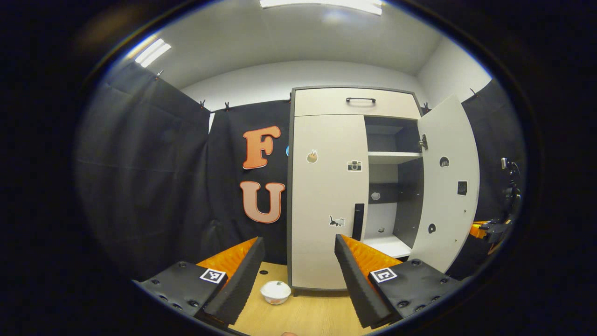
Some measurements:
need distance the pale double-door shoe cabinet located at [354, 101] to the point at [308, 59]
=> 71.6 inches.
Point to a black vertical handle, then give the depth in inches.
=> [358, 221], 16.1 inches
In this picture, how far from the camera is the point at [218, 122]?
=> 44.4 inches.
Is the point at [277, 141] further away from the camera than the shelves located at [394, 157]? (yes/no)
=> Yes.
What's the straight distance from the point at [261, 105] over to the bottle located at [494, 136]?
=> Not in this picture.
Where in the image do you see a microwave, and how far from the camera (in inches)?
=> Not found.
